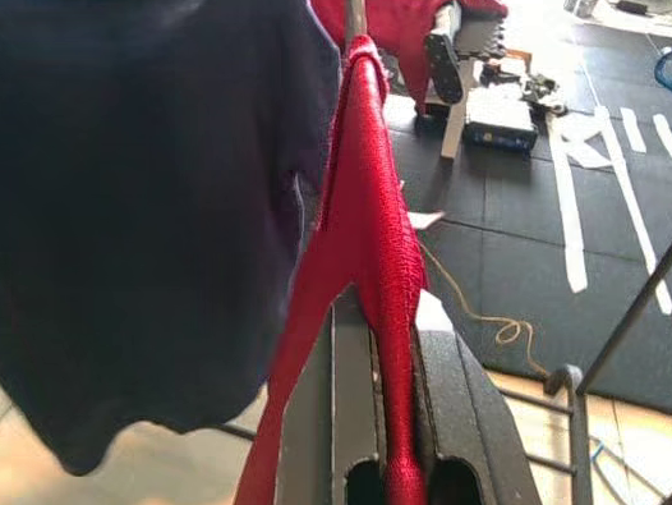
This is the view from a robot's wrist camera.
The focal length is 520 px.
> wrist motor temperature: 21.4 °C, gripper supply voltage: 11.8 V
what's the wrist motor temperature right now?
the wrist motor is at 21.4 °C.
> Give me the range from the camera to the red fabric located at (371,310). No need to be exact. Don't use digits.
eight centimetres
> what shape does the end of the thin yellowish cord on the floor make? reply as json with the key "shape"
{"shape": "loop"}
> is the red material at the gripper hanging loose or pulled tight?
it's stretched out and looks pulled tight.
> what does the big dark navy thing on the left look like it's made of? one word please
fabric
